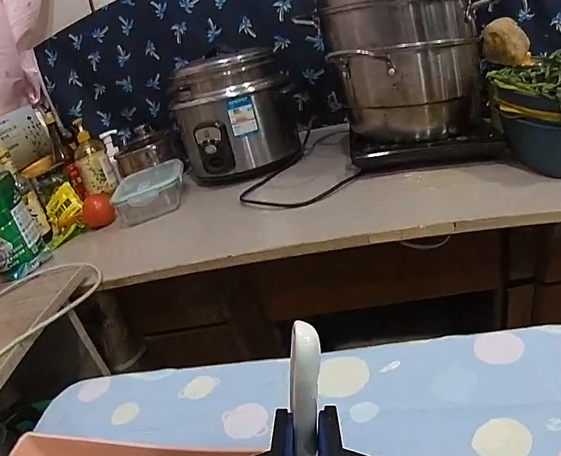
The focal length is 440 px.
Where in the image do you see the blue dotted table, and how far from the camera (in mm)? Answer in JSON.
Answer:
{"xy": [553, 442], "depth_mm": 254}

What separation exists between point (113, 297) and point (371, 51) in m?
0.65

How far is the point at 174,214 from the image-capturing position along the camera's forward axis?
84.3 centimetres

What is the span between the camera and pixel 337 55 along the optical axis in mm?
737

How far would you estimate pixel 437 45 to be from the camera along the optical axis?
0.65 meters

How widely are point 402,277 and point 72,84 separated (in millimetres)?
1061

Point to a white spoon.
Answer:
[306, 385]

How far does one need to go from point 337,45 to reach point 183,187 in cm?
46.6

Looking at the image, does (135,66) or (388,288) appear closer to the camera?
(388,288)

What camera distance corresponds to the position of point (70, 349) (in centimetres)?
69.1

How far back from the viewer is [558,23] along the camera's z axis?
0.79 meters

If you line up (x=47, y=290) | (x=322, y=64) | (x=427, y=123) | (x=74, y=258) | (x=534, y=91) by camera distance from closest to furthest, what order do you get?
(x=534, y=91)
(x=47, y=290)
(x=427, y=123)
(x=74, y=258)
(x=322, y=64)

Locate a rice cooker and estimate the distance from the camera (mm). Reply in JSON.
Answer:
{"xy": [233, 115], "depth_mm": 838}

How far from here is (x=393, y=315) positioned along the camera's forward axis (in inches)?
38.65

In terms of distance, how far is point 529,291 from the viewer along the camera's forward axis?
0.72m

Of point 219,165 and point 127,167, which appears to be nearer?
point 219,165

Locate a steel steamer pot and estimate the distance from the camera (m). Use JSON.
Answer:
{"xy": [397, 58], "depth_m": 0.666}

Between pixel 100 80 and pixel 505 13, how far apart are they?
106.5 cm

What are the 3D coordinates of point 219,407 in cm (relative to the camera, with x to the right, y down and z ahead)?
(-6.0, 17.0, 39.5)

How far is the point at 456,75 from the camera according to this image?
0.69 m

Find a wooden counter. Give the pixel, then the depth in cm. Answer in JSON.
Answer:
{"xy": [376, 221], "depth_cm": 59.8}

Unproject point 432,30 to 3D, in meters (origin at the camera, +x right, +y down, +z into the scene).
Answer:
(0.238, -0.335, 0.645)
